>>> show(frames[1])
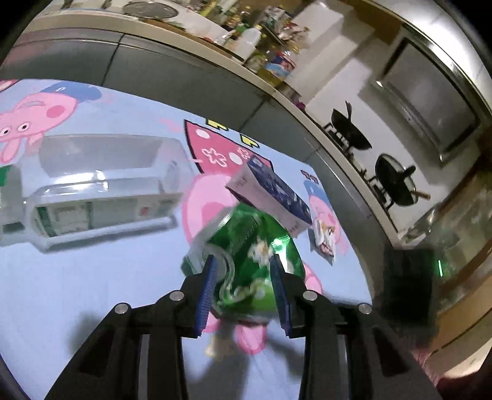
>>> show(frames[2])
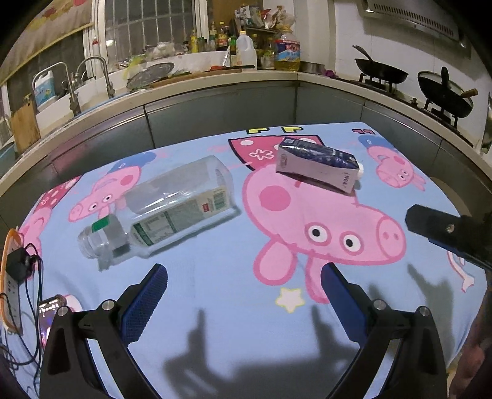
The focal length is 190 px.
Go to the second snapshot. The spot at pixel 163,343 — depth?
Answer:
Estimated at 13.3 centimeters.
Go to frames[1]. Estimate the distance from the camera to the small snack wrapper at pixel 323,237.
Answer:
32.2 centimeters.
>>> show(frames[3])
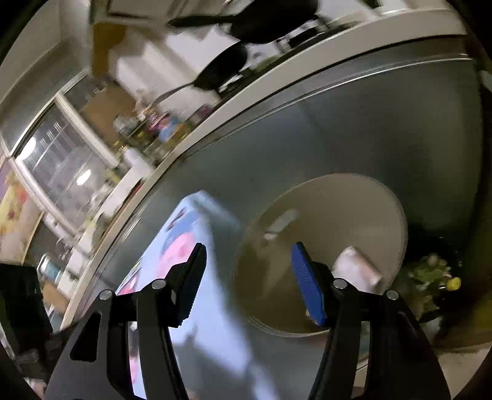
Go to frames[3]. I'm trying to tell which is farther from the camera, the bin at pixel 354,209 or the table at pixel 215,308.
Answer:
The bin, it's more distant.
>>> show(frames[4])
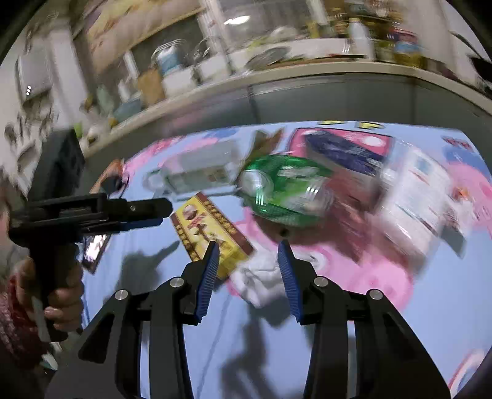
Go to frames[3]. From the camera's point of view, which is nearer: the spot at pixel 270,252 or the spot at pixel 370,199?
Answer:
Should be the spot at pixel 370,199.
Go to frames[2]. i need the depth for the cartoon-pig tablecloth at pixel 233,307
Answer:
16.1 centimeters.
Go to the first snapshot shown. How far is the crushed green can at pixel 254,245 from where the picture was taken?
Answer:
Around 13.2 centimeters.
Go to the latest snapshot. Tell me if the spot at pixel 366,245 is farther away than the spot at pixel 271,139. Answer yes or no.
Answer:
no
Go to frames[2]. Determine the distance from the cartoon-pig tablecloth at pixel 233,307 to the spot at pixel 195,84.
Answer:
About 68.7 centimeters.
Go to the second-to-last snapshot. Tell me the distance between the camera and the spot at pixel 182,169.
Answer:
Maybe 94.3 centimeters.
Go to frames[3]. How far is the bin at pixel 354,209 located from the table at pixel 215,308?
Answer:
~21.8 centimeters
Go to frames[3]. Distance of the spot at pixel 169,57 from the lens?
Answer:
Roughly 90.2 centimeters from the viewpoint.
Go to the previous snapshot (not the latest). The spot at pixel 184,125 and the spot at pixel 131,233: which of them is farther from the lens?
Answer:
The spot at pixel 184,125 is deeper.
